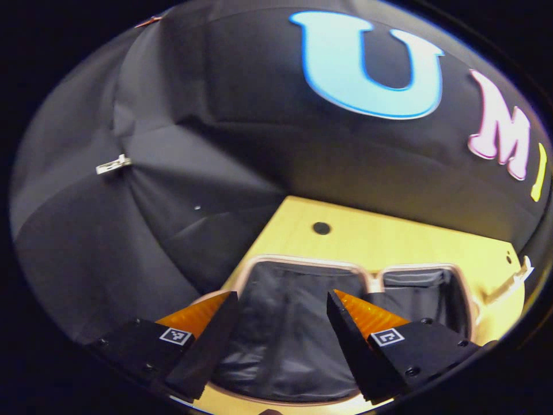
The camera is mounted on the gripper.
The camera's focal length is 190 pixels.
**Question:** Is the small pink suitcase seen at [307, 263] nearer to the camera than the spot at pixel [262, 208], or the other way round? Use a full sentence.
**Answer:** In the comparison between the spot at pixel [262, 208] and the small pink suitcase seen at [307, 263], the closer to the camera is the small pink suitcase seen at [307, 263].

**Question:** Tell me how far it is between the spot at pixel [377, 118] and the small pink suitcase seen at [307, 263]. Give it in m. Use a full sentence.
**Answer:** The distance from the spot at pixel [377, 118] to the small pink suitcase seen at [307, 263] is 0.361 m.

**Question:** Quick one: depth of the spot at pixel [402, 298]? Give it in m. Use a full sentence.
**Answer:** Along the camera's viewing axis, the spot at pixel [402, 298] is 0.258 m out.

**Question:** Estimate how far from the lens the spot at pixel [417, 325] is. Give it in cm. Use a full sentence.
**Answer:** The spot at pixel [417, 325] is at a depth of 5.6 cm.

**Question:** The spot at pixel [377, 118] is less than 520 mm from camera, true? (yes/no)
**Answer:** yes

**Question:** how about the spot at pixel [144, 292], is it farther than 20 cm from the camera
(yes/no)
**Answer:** yes

